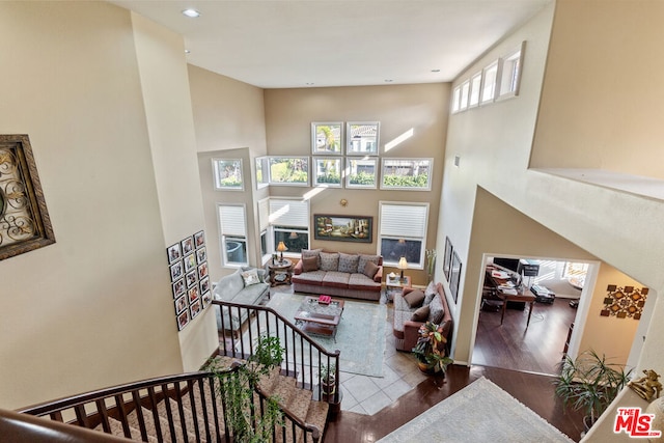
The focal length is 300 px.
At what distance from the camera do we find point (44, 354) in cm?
224

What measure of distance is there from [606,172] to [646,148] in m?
0.55

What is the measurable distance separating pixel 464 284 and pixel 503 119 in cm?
258

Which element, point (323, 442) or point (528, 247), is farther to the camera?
point (528, 247)

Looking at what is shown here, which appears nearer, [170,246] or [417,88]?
[170,246]

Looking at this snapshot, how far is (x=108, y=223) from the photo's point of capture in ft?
9.07

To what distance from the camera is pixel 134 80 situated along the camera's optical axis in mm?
2934

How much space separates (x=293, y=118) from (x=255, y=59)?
11.2 ft

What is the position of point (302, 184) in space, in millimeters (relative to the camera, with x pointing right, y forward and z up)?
(-848, 8656, 1071)

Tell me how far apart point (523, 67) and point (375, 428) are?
475 cm

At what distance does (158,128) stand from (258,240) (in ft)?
17.5

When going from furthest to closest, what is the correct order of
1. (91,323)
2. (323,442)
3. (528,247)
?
(528,247)
(323,442)
(91,323)

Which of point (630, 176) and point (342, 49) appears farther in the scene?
point (342, 49)

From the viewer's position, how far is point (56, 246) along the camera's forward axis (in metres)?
2.32

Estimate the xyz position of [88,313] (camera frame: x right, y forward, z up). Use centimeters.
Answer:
(-209, 260, -79)

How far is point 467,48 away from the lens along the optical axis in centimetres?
423

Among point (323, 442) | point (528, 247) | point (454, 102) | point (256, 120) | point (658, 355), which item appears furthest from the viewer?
point (256, 120)

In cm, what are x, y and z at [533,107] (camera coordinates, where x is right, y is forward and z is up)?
(196, 294, 111)

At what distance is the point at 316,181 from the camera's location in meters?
8.60

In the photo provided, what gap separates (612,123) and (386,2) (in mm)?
2366

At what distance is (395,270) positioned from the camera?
8.56 metres

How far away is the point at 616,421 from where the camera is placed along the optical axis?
1.60m

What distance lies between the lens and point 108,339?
2773 mm
